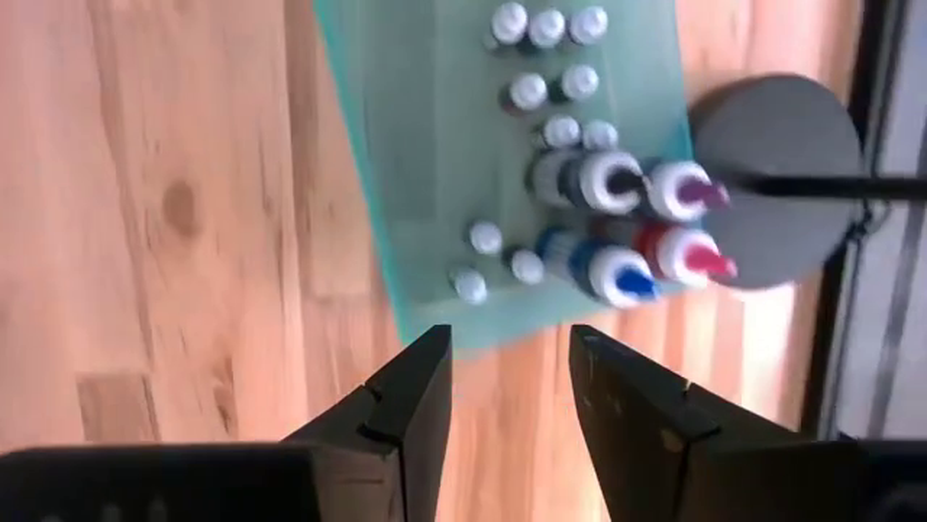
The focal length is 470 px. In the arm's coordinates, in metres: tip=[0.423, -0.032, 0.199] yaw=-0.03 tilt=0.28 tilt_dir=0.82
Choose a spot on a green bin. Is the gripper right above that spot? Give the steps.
Green bin: at (420, 173)
Spot straight below the gripper: (430, 244)
Error right in the picture ≈ -0.006 m
Error up in the picture ≈ 0.046 m
Picture right, in the arm's axes = (cos(yaw), sin(yaw)) = (cos(-0.03), sin(-0.03)) = (1.000, -0.030)
Picture up, in the arm's axes = (-sin(yaw), cos(yaw)) = (0.030, 1.000)
Move = error right * picture right + error up * picture up = -0.006 * (1.000, -0.030) + 0.046 * (0.030, 1.000) = (-0.005, 0.046) m
Goal = tip + move = (0.423, -0.032) + (-0.005, 0.046) = (0.418, 0.014) m
Distance to move = sqrt((-0.005)^2 + 0.046^2) = 0.046 m
Lined up (within 0.02 m)? 0.046 >= 0.02, so no
